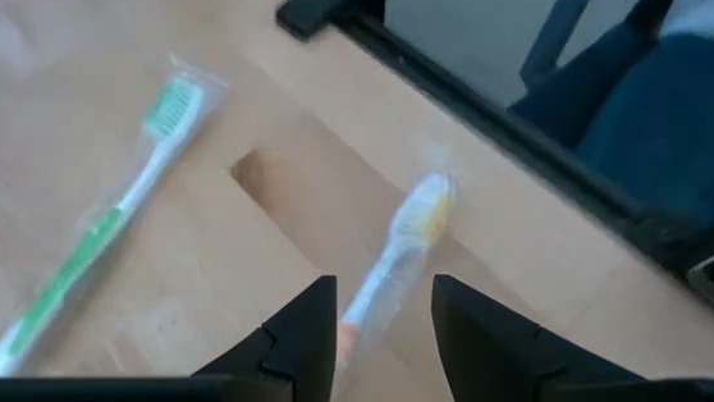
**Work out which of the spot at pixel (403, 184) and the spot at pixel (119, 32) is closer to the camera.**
Looks like the spot at pixel (403, 184).

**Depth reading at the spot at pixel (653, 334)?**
I'd estimate 135 millimetres.

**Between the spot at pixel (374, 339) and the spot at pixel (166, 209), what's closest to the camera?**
That's the spot at pixel (374, 339).

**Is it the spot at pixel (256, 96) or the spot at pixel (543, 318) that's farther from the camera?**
I think the spot at pixel (256, 96).

